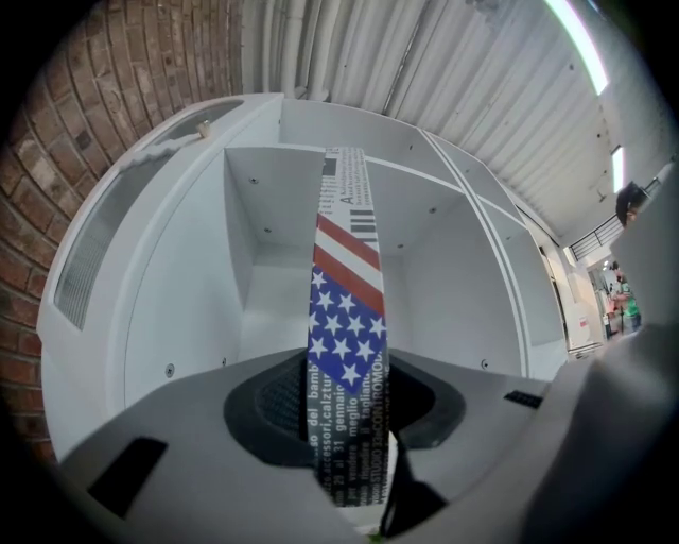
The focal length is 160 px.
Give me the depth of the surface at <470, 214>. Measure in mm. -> Roughly 215 mm from the viewpoint.
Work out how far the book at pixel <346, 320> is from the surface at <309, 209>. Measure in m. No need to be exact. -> Estimated: 0.25 m.
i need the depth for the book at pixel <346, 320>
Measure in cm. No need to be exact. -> Depth: 8 cm.
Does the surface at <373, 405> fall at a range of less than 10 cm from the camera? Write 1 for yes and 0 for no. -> 1
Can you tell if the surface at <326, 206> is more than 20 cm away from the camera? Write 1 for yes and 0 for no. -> 0
